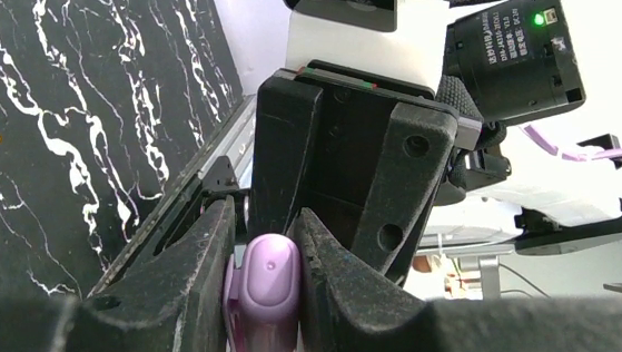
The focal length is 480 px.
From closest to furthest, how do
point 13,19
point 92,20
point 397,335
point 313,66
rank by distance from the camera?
1. point 397,335
2. point 313,66
3. point 13,19
4. point 92,20

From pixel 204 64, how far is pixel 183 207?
0.657ft

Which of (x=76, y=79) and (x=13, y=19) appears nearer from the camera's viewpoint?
(x=13, y=19)

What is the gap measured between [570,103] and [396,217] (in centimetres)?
11.4

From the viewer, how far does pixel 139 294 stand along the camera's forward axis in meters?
0.08

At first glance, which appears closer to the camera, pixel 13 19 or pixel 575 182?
pixel 13 19

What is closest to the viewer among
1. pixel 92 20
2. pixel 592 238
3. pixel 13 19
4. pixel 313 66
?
pixel 313 66

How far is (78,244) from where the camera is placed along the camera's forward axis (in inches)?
13.68

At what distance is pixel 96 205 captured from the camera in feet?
1.22

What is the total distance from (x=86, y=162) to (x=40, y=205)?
0.195 feet

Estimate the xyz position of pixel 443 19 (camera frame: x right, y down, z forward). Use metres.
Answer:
(0.046, -0.054, 0.169)

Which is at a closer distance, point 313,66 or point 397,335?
point 397,335

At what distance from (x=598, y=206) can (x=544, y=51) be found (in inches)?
10.51

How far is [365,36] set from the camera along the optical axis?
17.6cm

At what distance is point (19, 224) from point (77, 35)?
0.537ft

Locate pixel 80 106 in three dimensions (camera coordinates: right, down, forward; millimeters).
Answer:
(-183, -55, 366)

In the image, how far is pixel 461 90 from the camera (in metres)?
0.23

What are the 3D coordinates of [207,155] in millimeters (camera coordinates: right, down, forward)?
(-125, -25, 569)

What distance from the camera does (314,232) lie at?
0.12 m

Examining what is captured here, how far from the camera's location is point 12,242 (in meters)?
0.29

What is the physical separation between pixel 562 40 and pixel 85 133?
1.075 feet

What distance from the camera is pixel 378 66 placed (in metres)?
0.18

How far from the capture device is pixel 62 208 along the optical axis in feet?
1.10
